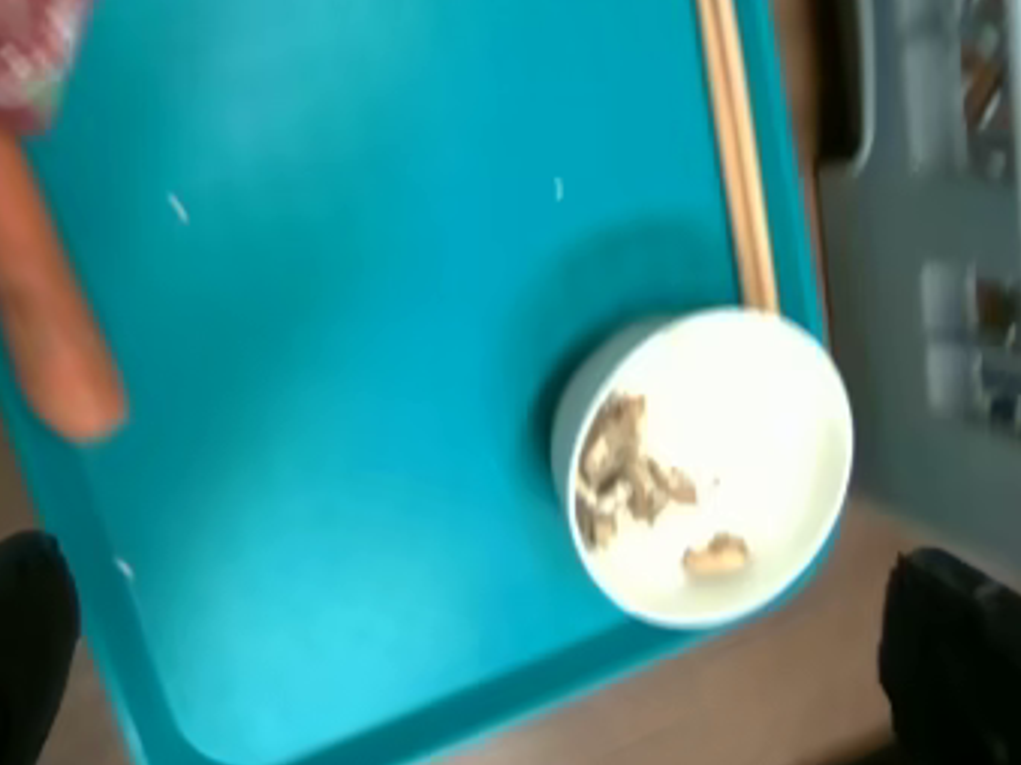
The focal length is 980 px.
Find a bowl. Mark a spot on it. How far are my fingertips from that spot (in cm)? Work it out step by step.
Where the fingertips would meet: at (472, 586), depth ≈ 9.5 cm
Bowl: at (730, 368), depth ≈ 39.1 cm
Forward = object depth - fingertip depth = 39.1 - 9.5 = 29.6 cm
Right of the fingertips ≈ 10.0 cm
Down from the fingertips ≈ 1.8 cm
Total distance = sqrt(forward^2 + right^2 + down^2) = sqrt(29.6^2 + 10.0^2 + 1.8^2) = 31.3 cm
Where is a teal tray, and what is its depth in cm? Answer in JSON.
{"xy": [390, 67], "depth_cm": 35.4}
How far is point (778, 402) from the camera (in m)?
0.393
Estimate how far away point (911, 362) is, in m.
0.391
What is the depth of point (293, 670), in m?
0.371
